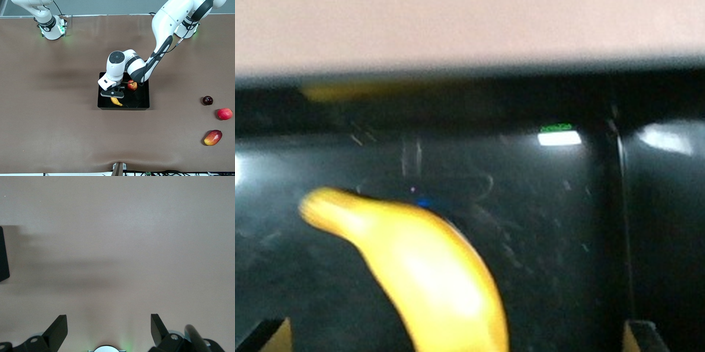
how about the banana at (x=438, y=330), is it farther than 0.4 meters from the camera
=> no
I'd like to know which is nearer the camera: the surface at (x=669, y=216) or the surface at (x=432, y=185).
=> the surface at (x=669, y=216)
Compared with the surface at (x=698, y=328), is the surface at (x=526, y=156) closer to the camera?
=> no
